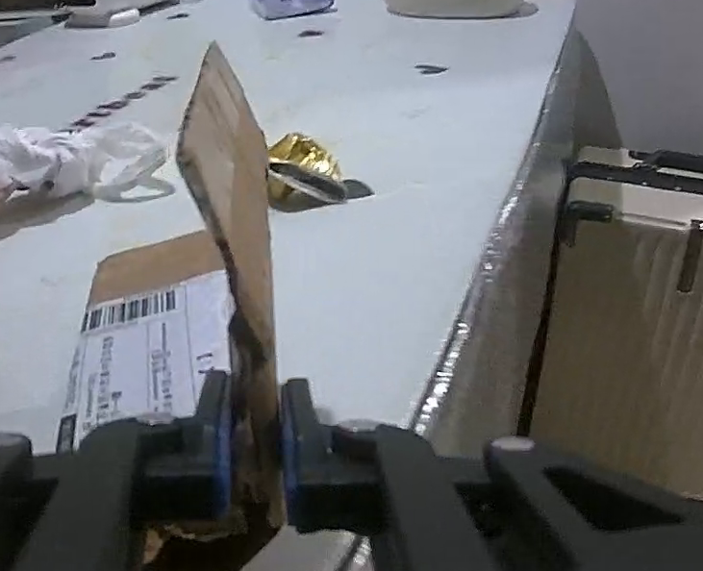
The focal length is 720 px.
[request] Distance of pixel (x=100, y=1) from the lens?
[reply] 846 millimeters.
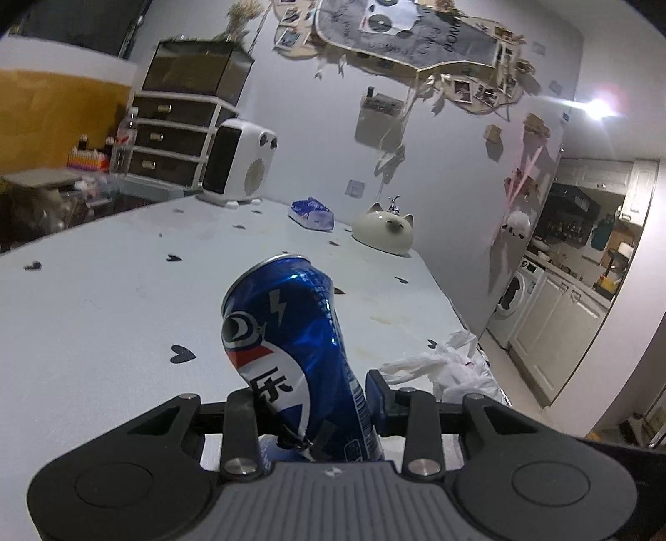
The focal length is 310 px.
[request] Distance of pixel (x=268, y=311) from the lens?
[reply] 107 millimeters.
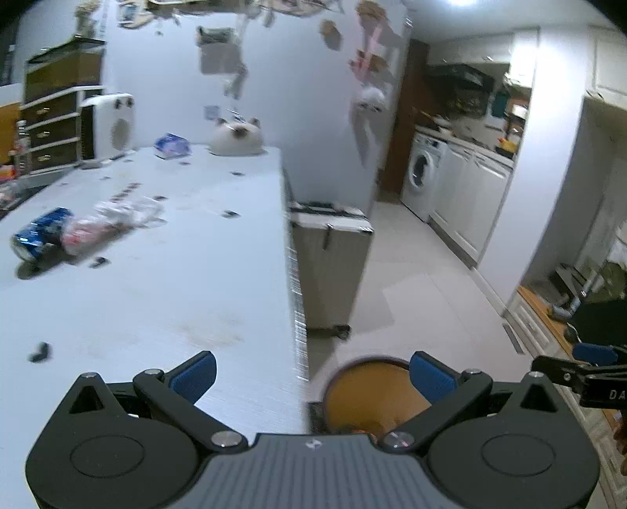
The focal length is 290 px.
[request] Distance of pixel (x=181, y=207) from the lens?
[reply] 471 millimeters.
